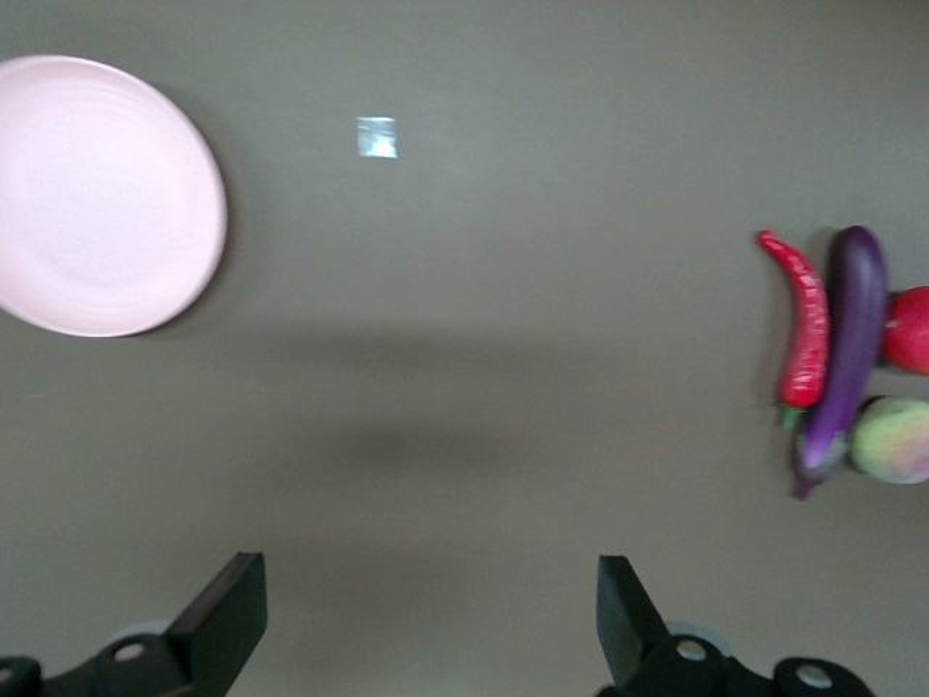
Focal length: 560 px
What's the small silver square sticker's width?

0.030 meters

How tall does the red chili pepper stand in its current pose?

0.020 meters

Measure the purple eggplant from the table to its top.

0.034 meters

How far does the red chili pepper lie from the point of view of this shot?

0.495 meters

